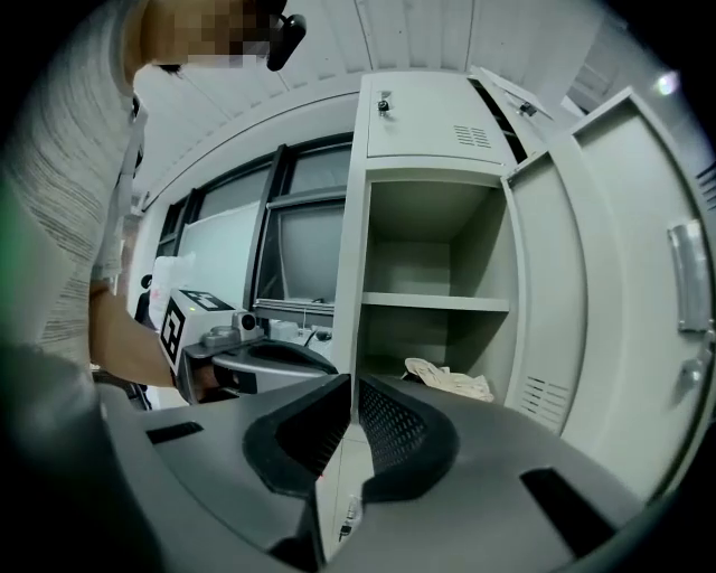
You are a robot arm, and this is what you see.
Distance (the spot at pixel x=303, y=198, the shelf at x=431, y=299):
44.8 in
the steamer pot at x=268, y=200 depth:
Not in the image
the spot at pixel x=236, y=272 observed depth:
50.0 in
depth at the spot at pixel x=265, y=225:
45.2 in
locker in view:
YES
